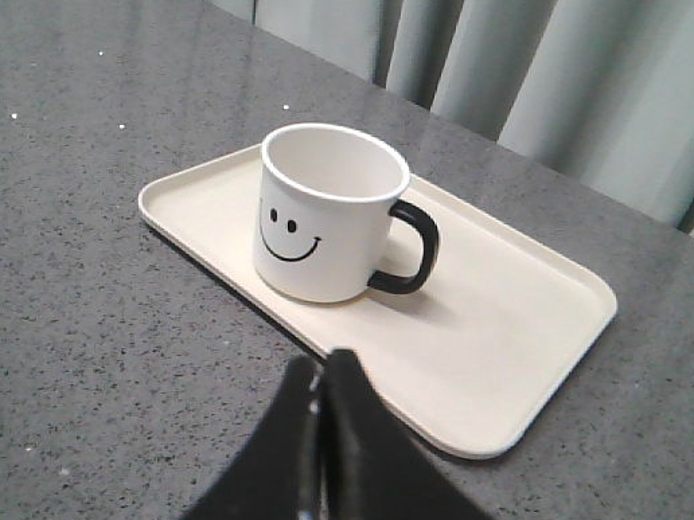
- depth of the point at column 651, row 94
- About 23.4 in.
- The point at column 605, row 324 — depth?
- Roughly 17.8 in.
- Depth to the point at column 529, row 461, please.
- Somewhere near 14.5 in.
